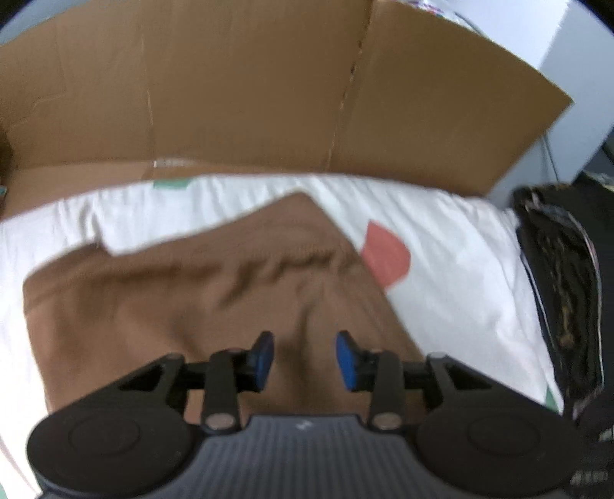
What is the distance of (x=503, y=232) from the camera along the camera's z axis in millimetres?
274

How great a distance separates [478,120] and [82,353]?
396 mm

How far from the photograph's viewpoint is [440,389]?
65 millimetres

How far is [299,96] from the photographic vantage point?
23.3 cm

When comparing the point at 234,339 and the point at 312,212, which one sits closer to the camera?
the point at 234,339

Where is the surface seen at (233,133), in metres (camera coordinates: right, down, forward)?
(-0.077, -0.141, 0.269)

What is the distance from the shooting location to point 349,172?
307 mm

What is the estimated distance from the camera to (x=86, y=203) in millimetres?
218

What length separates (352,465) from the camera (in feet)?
0.141

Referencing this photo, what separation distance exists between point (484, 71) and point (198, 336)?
1.056 ft

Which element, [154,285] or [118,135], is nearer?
[154,285]

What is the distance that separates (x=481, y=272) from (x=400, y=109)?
181 mm

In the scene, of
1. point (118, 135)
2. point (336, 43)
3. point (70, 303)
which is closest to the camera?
point (70, 303)

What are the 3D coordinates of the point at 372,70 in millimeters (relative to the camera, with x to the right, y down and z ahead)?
(59, -170, 198)

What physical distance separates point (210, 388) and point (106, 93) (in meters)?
0.330

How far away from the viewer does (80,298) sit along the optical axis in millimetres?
141

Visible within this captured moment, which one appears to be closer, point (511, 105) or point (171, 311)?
point (171, 311)

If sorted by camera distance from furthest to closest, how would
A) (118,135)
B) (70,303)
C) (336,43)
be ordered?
1. (118,135)
2. (336,43)
3. (70,303)

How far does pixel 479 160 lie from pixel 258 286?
285 mm

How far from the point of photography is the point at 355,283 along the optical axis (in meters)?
0.201

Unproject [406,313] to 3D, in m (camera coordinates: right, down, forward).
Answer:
(0.083, 0.040, 0.219)

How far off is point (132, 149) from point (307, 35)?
0.788ft

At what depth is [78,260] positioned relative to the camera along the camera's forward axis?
145 millimetres
